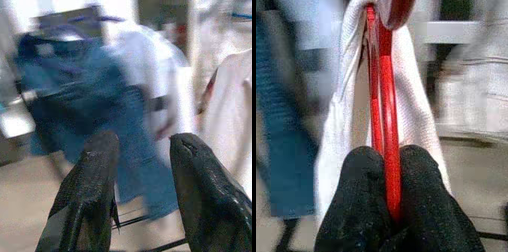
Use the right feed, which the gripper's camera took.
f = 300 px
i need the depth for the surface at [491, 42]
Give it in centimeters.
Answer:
The distance from the camera to the surface at [491, 42] is 48.3 cm.
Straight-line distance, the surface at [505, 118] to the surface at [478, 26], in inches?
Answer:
In the real scene, the surface at [505, 118] and the surface at [478, 26] are separated by 5.8 in, point to point.
